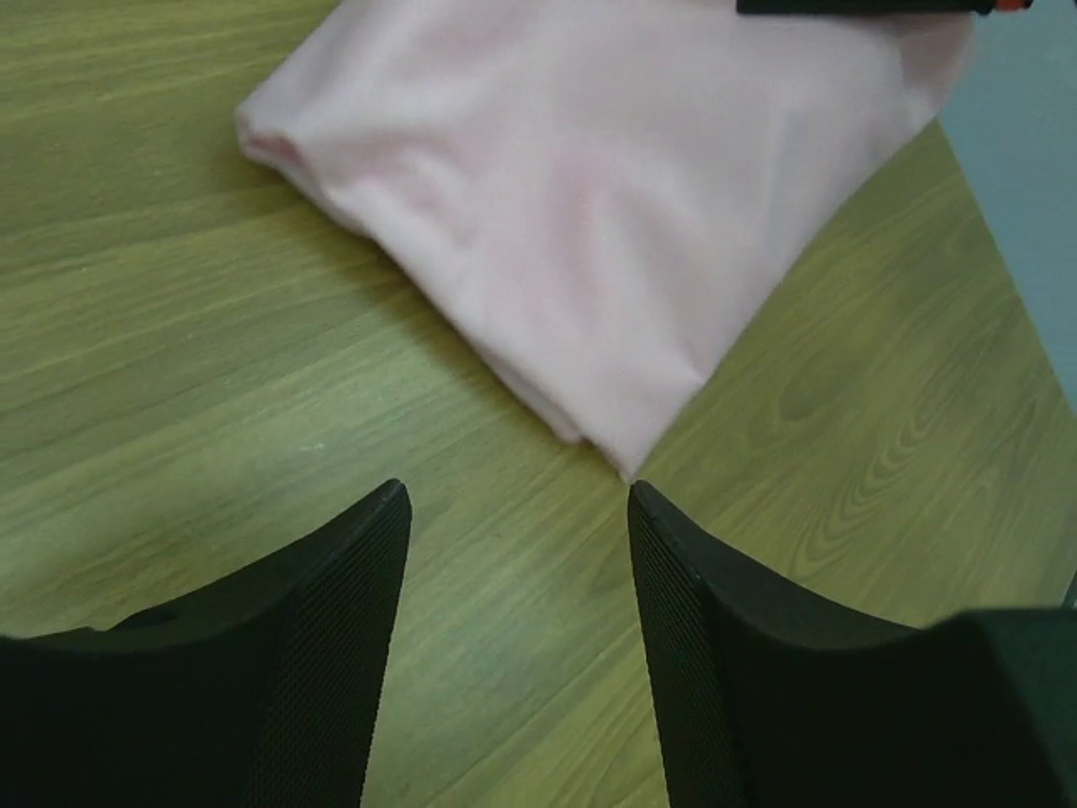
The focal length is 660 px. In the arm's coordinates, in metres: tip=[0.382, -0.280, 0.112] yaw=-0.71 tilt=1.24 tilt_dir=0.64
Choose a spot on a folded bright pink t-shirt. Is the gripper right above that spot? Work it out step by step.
Folded bright pink t-shirt: at (606, 187)
Going straight down, the gripper lands at: (379, 536)
Offset right in the picture ≈ 0.066 m
Offset up in the picture ≈ 0.133 m
Picture right, in the arm's axes = (cos(yaw), sin(yaw)) = (cos(-0.71), sin(-0.71)) = (0.758, -0.652)
Picture up, in the arm's axes = (-sin(yaw), cos(yaw)) = (0.652, 0.758)
Move = offset right × picture right + offset up × picture up = 0.066 × (0.758, -0.652) + 0.133 × (0.652, 0.758) = (0.137, 0.058) m
Goal = tip + move = (0.382, -0.280) + (0.137, 0.058) = (0.519, -0.222) m
Length of the move = √(0.137² + 0.058²) = 0.149 m
Lined up (within 0.02 m)? 0.149 ≥ 0.02, so no
